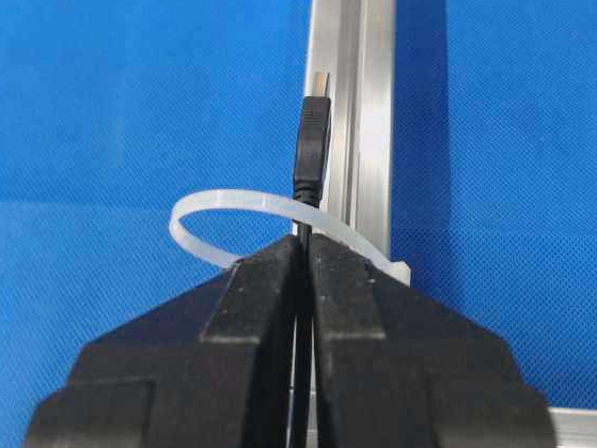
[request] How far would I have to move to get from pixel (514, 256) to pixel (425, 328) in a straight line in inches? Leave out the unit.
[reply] 5.9
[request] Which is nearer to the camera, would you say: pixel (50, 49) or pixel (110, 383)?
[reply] pixel (110, 383)
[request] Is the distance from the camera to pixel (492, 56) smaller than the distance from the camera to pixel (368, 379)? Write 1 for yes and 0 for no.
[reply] 0
